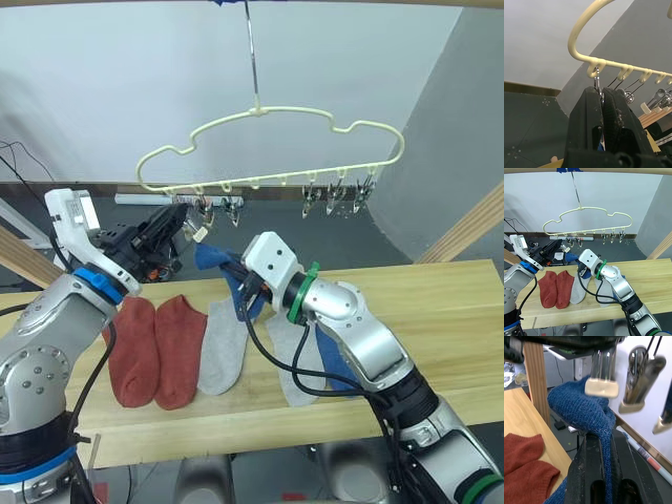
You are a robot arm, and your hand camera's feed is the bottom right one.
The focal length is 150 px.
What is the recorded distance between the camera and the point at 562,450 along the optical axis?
0.313 m

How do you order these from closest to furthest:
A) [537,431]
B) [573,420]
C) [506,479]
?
1. [573,420]
2. [506,479]
3. [537,431]

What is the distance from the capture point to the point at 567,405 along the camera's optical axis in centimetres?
8.8

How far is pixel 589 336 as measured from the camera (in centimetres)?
9.0

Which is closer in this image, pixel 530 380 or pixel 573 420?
pixel 573 420

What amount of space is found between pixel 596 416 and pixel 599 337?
5.0 centimetres

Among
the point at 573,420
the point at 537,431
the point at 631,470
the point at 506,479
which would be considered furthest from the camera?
the point at 537,431

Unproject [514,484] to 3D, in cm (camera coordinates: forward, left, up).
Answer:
(24.0, 11.8, -10.3)

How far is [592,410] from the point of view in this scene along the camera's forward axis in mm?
84

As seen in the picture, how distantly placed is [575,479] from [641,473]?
0.028 meters

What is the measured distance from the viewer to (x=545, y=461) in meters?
0.287

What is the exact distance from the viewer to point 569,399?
0.089m

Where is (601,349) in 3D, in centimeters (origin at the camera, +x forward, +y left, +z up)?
(9.8, -0.9, 4.7)

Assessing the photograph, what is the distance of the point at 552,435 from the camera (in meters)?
0.344

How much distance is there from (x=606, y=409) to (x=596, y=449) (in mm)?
37

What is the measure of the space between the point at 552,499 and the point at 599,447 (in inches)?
1.68

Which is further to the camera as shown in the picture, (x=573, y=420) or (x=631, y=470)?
(x=573, y=420)

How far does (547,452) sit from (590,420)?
245 mm

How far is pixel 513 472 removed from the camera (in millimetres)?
256

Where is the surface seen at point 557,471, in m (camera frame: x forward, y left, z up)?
(0.261, 0.054, -0.089)

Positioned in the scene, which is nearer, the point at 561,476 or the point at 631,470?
the point at 631,470

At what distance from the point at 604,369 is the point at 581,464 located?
0.220 feet

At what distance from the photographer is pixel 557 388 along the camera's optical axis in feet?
0.320
